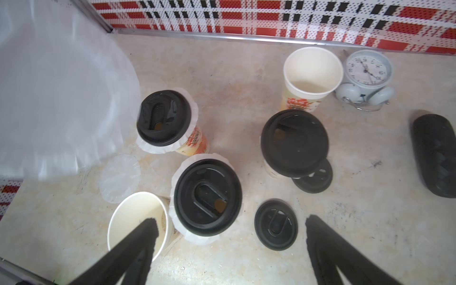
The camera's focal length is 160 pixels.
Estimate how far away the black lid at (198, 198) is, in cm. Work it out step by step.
Physical size ~ 8.5 cm
Opposite edges: (174, 202), (241, 192)
Apparent size = sqrt((241 - 174)**2 + (202 - 192)**2) = 68 px
Distance from the camera = focal length * physical size / apparent size = 160 * 8.5 / 68 = 20.0 cm
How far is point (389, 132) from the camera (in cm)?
37.4
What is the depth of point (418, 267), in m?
0.294
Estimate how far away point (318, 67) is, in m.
0.287
